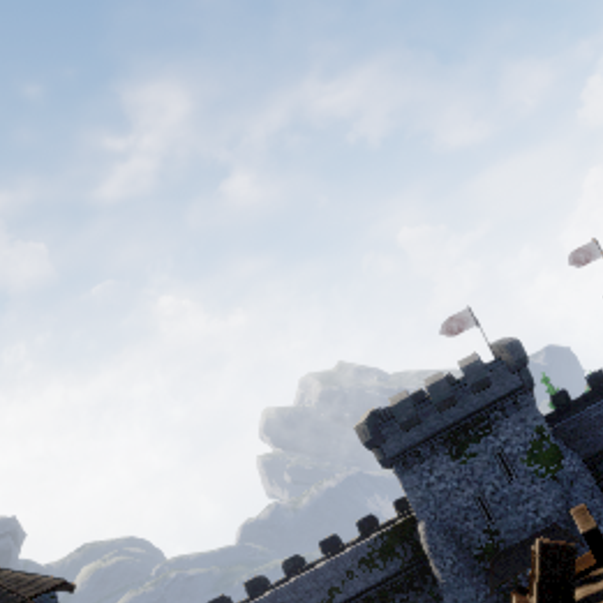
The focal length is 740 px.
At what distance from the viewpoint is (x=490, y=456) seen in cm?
4737

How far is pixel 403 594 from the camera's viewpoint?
51.1 m

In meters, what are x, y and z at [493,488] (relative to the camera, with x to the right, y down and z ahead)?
(12.28, 11.15, 47.19)

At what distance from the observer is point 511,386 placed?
154 ft

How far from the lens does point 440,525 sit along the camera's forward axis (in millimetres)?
47649

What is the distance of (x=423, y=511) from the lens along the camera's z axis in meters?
48.2

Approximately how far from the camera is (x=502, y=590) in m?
46.6

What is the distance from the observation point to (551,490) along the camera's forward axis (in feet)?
152

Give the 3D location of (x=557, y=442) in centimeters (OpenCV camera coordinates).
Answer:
(1651, 854, 4699)

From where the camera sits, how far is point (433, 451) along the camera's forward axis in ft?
158

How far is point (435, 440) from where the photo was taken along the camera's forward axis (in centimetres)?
4799
